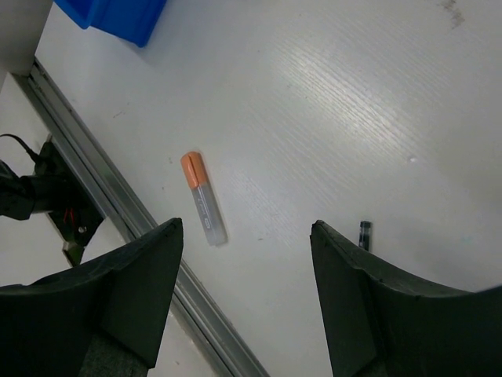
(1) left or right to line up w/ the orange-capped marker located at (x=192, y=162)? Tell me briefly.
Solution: Left for the orange-capped marker located at (x=192, y=162).
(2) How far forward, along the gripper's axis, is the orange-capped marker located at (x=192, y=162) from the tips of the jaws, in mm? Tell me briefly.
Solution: Roughly 182 millimetres.
